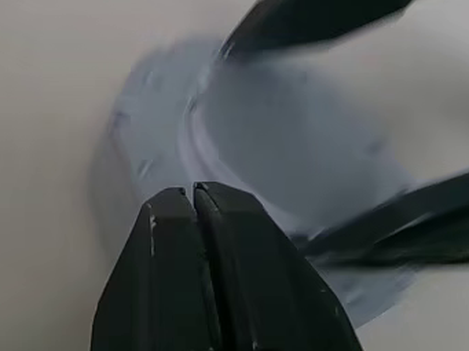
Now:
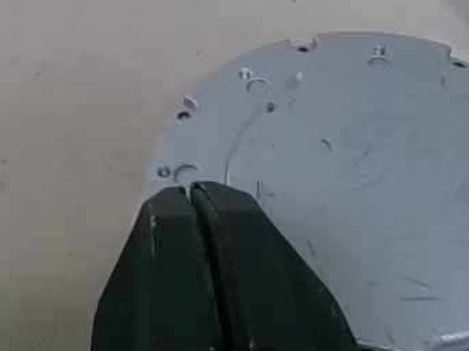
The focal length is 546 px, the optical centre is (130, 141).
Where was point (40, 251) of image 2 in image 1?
[36, 187]
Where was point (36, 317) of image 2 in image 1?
[28, 233]
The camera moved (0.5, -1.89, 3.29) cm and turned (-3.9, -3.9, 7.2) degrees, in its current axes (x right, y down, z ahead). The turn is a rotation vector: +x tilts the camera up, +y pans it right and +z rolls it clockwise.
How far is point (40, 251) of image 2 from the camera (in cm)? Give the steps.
Match in image 1: (36, 187)
Lens distortion: small
Without the rotation = (36, 187) rotated by (3.9, 3.9, -7.2) degrees = (78, 159)
Shift in y = 159 - 251 = -92 px
Pixels from centre = 159 - 141 = 18 px
Depth = (focal length × move down - pixels from centre × move ahead) / shift = (546 × (-1.89) - 18 × 3.29) / (-92) = (-1031.94 - 59.22) / (-92) = -1091.16 / (-92) = 11.9 cm
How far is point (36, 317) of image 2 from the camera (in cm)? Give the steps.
Match in image 1: (28, 233)
Lens distortion: small
Without the rotation = (28, 233) rotated by (3.9, 3.9, -7.2) degrees = (76, 204)
Shift in y = 204 - 317 = -113 px
Pixels from centre = 204 - 141 = 63 px
Depth = (focal length × move down - pixels from centre × move ahead) / shift = (546 × (-1.89) - 63 × 3.29) / (-113) = (-1031.94 - 207.27) / (-113) = -1239.21 / (-113) = 11.0 cm
